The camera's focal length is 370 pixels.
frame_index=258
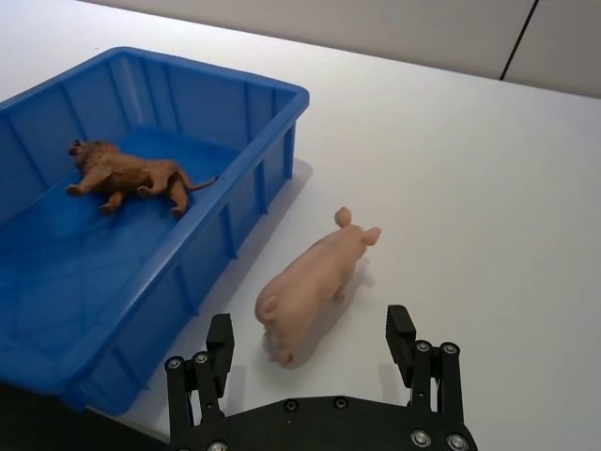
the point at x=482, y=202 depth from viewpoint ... 31.0 centimeters
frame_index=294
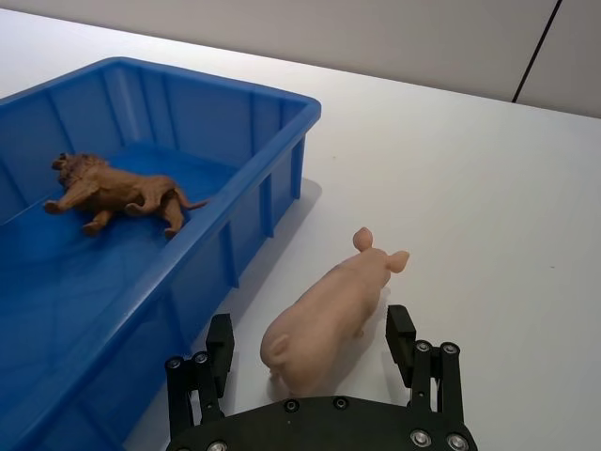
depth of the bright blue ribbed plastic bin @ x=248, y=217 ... 20.9 centimeters
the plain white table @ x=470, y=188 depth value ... 31.4 centimeters
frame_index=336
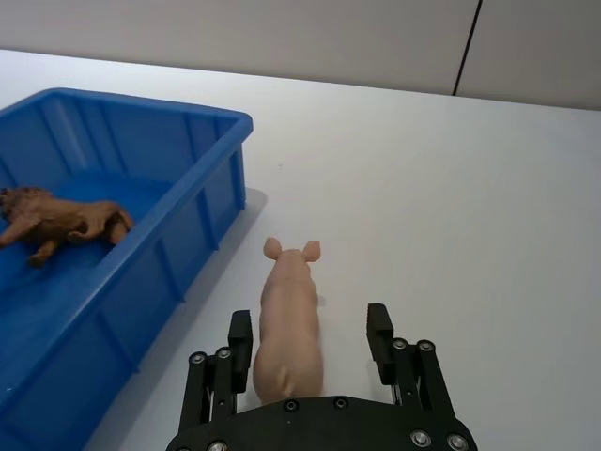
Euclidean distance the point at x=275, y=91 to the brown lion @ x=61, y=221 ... 31.6 centimeters
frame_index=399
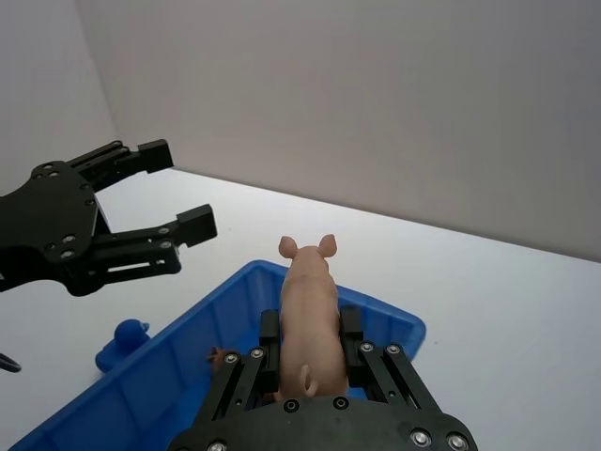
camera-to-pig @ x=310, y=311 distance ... 15.3 centimeters
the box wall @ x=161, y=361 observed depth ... 29.1 centimeters
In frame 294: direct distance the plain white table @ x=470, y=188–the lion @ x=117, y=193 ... 27.5 centimeters
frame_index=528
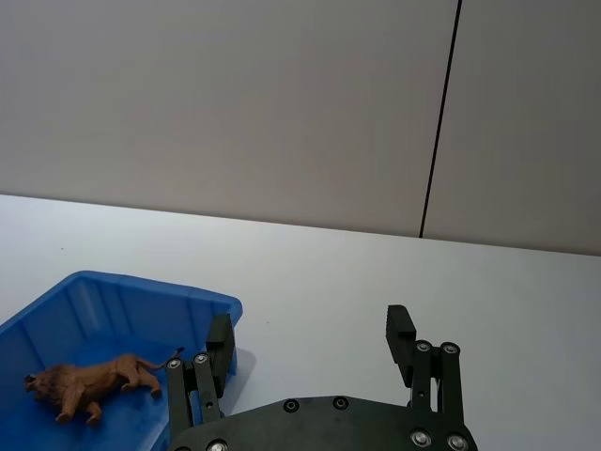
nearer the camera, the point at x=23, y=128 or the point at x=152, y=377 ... the point at x=152, y=377
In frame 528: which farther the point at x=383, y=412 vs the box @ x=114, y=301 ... the box @ x=114, y=301
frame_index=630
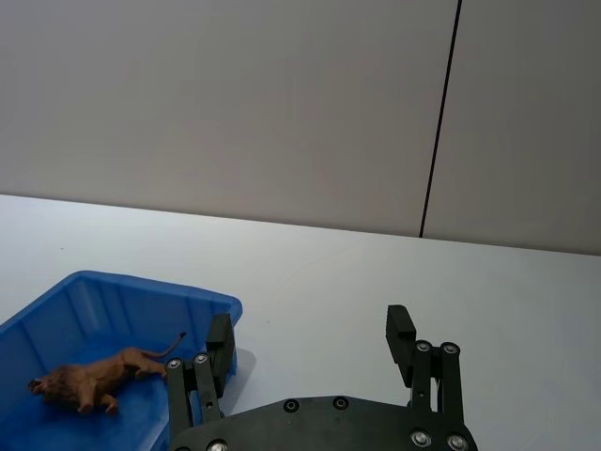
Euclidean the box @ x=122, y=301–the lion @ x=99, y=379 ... 7.4 centimeters
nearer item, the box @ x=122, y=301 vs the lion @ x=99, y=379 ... the lion
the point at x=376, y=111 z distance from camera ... 48.5 centimeters
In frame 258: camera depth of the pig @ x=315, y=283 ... 18.3 centimeters
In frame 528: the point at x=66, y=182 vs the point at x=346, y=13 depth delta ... 21.3 centimeters
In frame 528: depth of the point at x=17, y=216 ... 61.1 centimeters
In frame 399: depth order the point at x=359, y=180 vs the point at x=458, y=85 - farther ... the point at x=359, y=180
